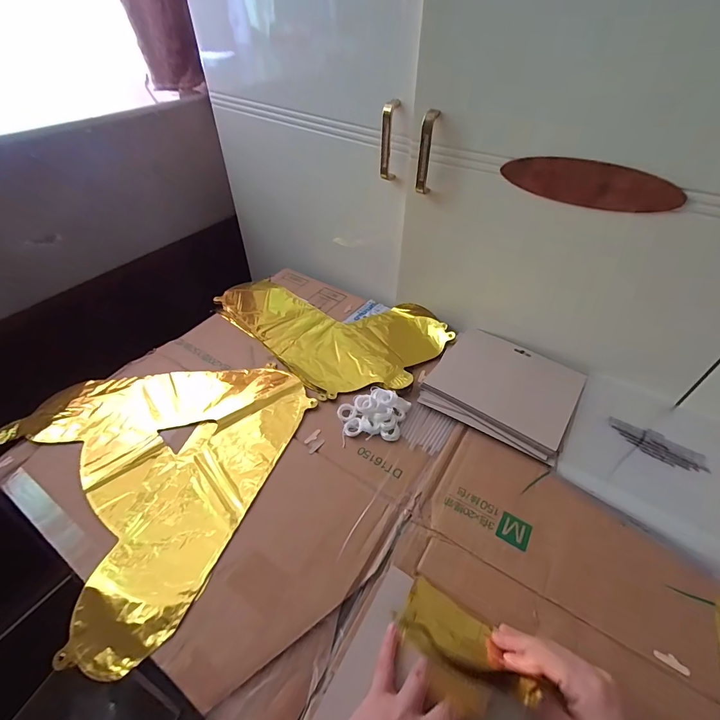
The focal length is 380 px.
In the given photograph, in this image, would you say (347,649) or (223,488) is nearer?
(347,649)

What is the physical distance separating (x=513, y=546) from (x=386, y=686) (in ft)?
0.618

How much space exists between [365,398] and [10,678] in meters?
1.412

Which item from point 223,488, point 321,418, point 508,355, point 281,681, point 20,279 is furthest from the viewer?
point 20,279

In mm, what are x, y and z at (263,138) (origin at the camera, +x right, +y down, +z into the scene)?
(-213, -491, 839)

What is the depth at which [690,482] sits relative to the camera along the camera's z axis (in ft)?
1.625

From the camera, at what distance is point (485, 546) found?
41.6 centimetres

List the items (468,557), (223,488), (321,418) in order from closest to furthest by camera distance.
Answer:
(468,557) < (223,488) < (321,418)

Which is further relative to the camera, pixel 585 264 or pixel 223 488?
pixel 585 264

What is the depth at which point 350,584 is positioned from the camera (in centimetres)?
39.1

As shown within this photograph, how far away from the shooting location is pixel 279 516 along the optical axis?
43.8cm

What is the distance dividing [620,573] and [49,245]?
104.9 cm

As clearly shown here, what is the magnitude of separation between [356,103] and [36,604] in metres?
1.883

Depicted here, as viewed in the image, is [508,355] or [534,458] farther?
[508,355]

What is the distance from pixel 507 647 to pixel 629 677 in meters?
0.124

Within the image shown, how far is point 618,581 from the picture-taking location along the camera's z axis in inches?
15.75

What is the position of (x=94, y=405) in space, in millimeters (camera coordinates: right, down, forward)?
(-387, 66, 552)

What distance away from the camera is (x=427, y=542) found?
41.8 centimetres

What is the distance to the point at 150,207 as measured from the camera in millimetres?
987

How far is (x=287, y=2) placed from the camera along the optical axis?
1501mm

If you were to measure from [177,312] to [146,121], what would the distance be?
1.467ft

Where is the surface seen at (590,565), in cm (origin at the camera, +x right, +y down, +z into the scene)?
(24.9, 22.2, 40.9)

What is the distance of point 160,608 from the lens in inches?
14.60
